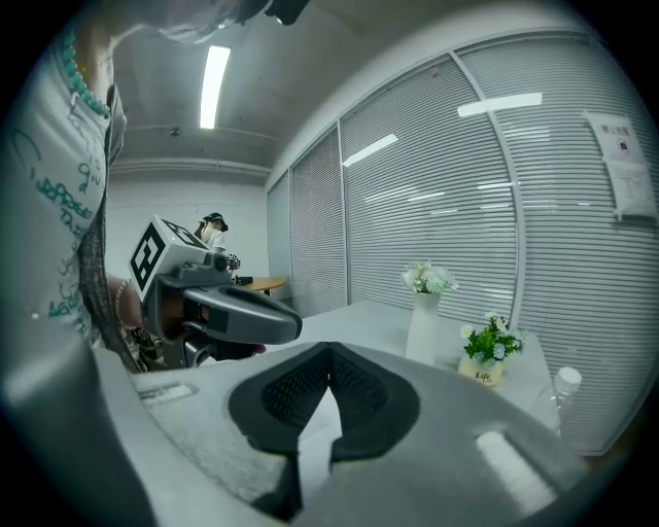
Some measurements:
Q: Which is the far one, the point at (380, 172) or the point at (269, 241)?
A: the point at (269, 241)
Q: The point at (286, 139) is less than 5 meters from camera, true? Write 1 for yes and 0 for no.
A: 1
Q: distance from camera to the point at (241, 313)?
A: about 0.10 meters
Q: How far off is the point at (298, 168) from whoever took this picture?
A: about 1.91 meters
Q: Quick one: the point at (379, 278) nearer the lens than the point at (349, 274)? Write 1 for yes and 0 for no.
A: 1
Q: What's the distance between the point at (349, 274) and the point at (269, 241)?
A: about 2.20 meters
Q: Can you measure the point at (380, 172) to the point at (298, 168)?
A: about 1.40 meters
